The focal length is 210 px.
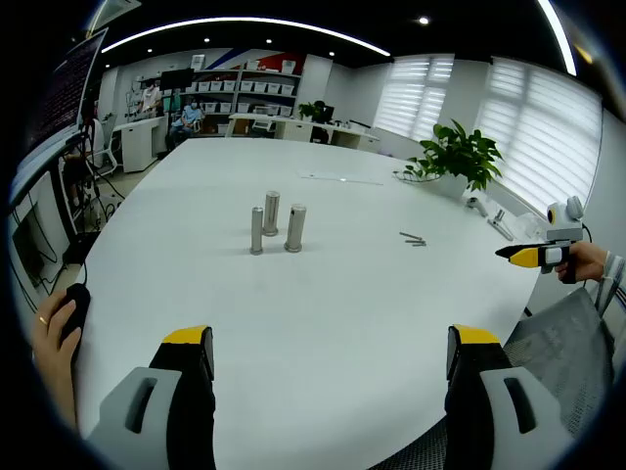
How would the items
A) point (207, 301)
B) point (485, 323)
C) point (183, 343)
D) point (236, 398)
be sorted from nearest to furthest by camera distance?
point (183, 343)
point (236, 398)
point (207, 301)
point (485, 323)

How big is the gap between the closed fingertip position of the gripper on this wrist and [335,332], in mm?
88

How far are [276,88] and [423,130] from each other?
11.560ft

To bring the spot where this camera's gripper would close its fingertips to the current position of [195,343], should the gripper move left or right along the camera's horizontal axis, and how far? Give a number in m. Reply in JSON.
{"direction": "left", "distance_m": 0.068}

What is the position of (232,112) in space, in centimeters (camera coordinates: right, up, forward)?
(-225.0, 300.4, 385.3)

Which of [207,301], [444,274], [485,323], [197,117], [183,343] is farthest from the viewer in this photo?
[197,117]

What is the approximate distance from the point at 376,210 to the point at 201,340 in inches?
17.43

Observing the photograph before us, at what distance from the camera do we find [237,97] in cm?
368.7

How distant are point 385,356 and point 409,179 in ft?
2.71

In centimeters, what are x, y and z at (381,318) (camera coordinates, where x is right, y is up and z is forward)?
(6.3, -9.2, 22.1)

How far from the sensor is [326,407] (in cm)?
12.9

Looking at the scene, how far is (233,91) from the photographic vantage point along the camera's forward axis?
3.55 meters

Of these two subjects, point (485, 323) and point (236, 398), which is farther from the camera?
point (485, 323)

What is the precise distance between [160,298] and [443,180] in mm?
1006

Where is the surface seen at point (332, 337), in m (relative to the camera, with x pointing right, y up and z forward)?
(0.005, -0.098, 0.190)

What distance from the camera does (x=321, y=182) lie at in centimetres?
53.9

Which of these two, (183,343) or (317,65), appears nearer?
(183,343)

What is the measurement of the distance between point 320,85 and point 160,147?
403.1cm

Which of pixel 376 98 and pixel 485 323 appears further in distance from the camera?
pixel 376 98

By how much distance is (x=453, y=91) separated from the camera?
6.739 ft

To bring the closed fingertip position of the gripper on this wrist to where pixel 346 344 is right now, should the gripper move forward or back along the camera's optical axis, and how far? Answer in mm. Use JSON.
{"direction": "forward", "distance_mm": 71}

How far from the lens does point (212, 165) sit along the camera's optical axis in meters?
0.51

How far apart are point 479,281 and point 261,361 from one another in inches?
15.84

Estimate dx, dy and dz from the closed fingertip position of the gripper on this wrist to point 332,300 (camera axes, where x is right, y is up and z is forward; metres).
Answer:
(0.002, -0.011, 0.115)

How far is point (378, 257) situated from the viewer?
0.32 m

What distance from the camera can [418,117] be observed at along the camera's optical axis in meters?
2.81

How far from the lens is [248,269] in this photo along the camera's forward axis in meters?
0.24
